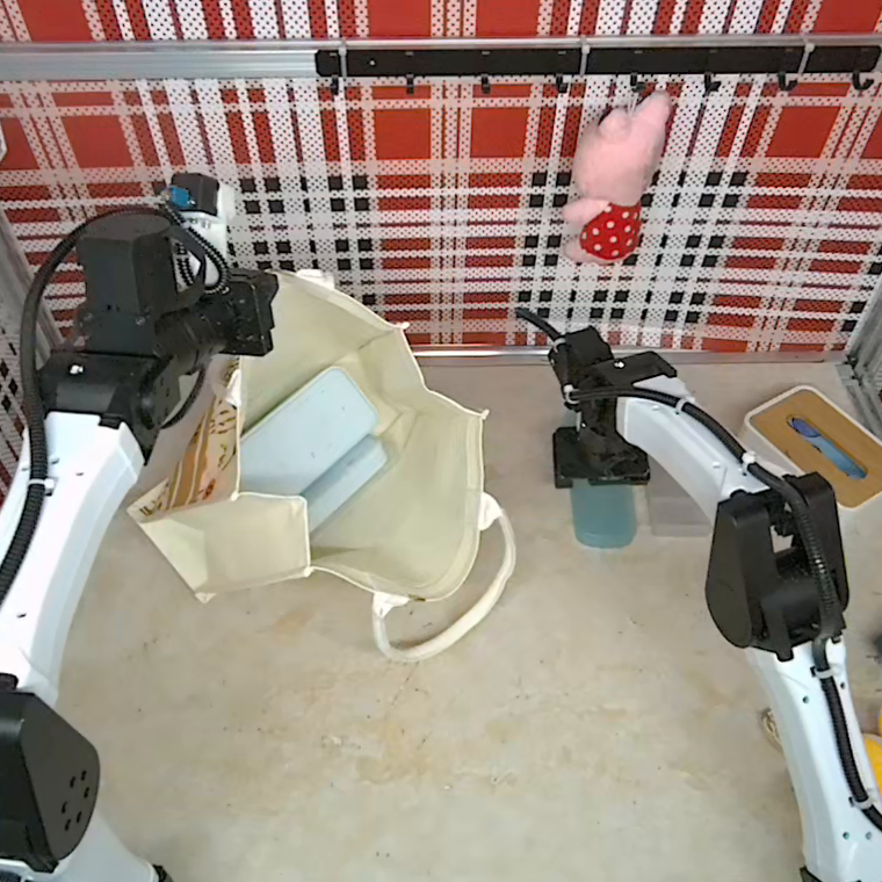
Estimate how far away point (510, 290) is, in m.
1.22
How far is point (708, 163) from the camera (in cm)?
105.0
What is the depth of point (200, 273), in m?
0.72
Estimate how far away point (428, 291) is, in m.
1.22
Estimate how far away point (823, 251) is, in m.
1.16
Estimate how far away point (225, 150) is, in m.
1.03
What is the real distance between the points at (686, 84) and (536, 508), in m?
0.53
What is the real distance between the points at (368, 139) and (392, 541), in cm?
47.9
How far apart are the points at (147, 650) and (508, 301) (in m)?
0.68
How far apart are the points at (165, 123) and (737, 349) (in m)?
0.85
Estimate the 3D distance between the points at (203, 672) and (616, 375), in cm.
54.9
